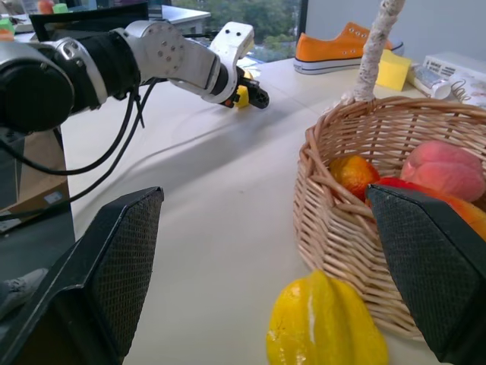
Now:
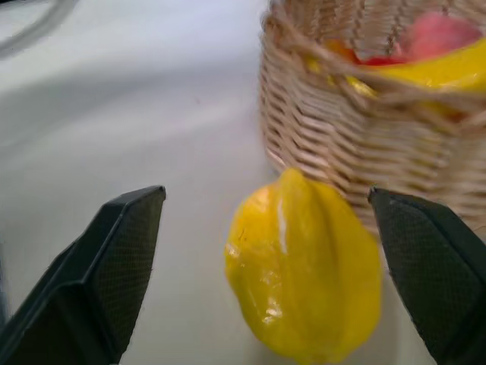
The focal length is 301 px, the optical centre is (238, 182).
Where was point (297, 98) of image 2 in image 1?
[325, 218]
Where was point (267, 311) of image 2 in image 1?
out of view
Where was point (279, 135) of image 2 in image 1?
[309, 237]
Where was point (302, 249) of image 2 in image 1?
[326, 342]
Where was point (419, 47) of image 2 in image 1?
[426, 168]
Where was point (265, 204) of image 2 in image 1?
[298, 299]
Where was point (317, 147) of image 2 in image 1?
[340, 255]
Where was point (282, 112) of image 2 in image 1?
[313, 222]
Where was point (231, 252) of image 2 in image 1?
[273, 339]
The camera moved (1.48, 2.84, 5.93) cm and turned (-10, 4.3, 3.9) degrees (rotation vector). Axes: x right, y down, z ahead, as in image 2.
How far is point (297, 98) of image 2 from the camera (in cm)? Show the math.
Same point in image 1: (325, 218)
Lens distortion: small
Without the rotation = (325, 218) rotated by (10, -4.3, -3.9) degrees = (301, 160)
Shift in y = 160 - 98 = 62 px
Pixels from centre = 160 - 182 = -22 px
Depth = (focal length · move down - pixels from centre · move ahead) / shift = (301 · 2.84 - (-22) · 5.93) / 62 = (854.84 - (-130.46)) / 62 = 985.3 / 62 = 15.9 cm
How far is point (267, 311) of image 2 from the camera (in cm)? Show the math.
Same point in image 1: out of view, so can't triangulate
Estimated depth ≈ 11.8 cm
